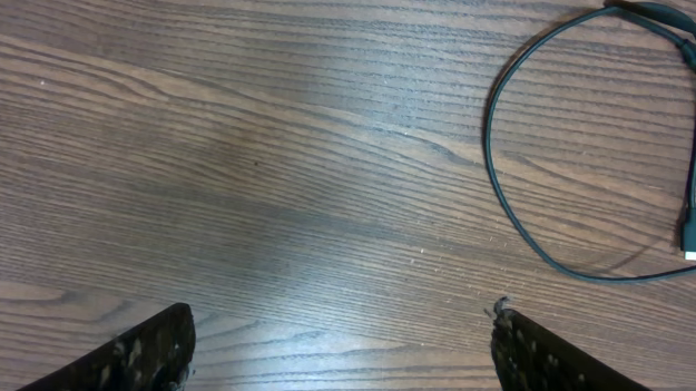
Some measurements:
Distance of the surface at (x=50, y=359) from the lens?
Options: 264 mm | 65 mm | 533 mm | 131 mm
264 mm

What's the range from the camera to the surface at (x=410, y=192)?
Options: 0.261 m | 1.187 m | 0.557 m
0.261 m

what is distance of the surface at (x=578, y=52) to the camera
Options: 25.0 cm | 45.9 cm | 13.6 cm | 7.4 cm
25.0 cm

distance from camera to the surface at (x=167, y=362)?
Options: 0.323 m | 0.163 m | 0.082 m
0.082 m

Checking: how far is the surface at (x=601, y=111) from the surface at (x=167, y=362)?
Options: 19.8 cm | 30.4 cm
30.4 cm

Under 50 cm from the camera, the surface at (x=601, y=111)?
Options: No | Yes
Yes

